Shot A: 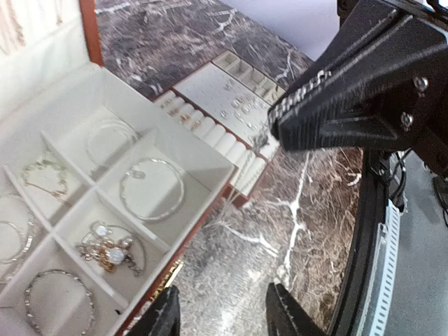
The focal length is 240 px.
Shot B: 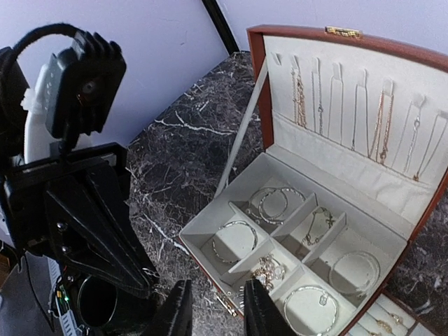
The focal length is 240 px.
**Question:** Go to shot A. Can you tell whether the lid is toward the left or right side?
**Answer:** left

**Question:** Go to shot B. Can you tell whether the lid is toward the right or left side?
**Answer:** right

